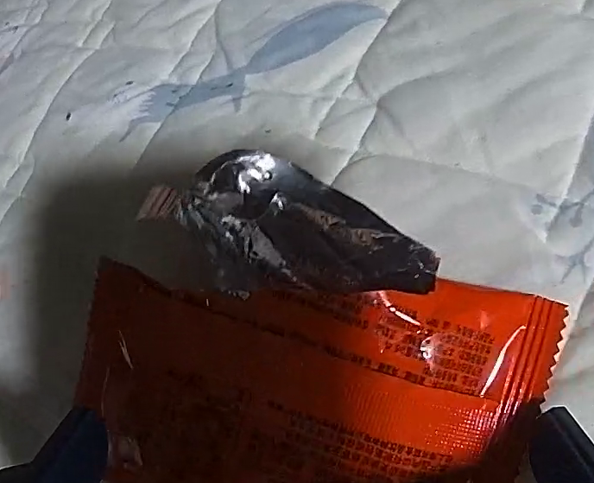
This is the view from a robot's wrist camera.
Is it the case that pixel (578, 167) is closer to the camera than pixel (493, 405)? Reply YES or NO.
NO
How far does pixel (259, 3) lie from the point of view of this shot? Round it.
8in
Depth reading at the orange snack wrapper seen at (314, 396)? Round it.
5in
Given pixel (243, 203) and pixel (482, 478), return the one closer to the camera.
pixel (482, 478)
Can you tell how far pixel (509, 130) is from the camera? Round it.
5in
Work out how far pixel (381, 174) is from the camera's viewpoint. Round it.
6in
